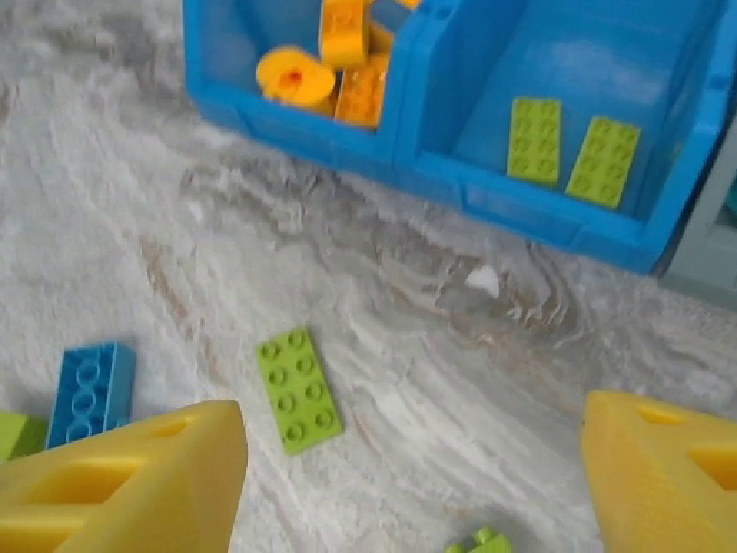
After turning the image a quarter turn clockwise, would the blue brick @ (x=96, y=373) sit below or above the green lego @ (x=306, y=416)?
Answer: Above
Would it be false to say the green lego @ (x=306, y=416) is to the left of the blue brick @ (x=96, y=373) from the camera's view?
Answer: Yes
